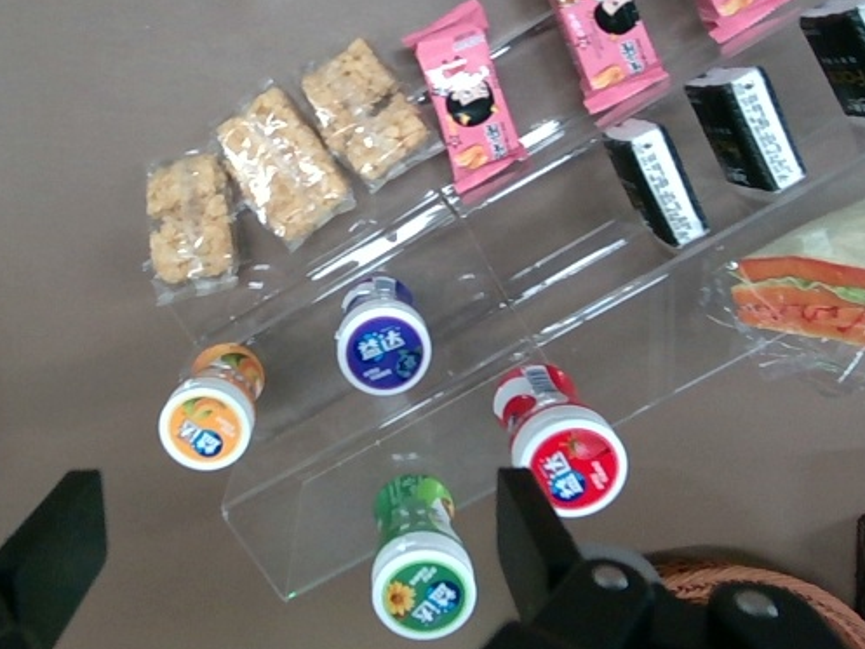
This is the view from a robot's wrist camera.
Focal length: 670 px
Hey, is the green gum located at (422, 566) within 0.1 m of your fingertips right now? Reply YES or NO. -> NO.
